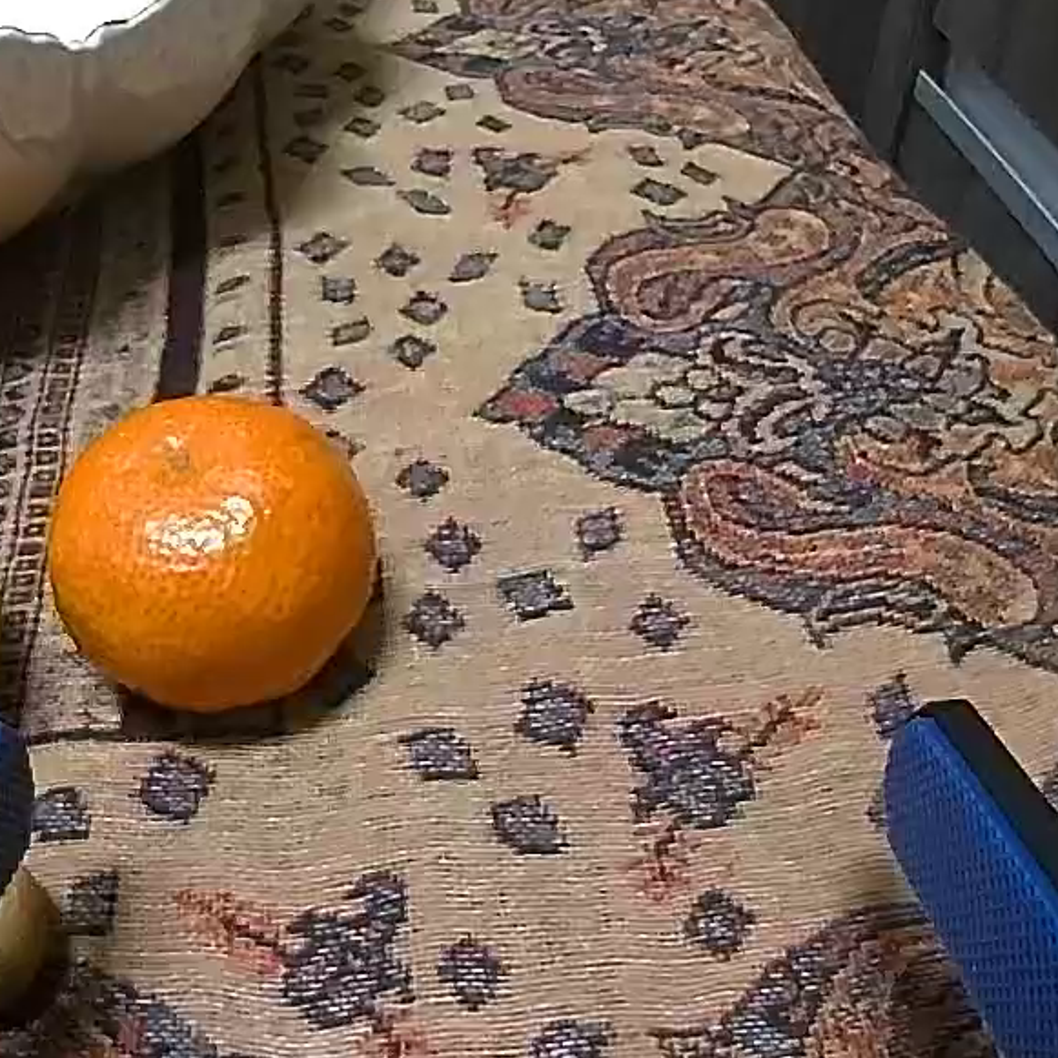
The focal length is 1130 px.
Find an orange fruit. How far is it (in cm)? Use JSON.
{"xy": [212, 550], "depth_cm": 13.7}
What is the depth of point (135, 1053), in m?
0.113
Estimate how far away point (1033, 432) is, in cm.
19.2
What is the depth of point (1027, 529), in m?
0.174
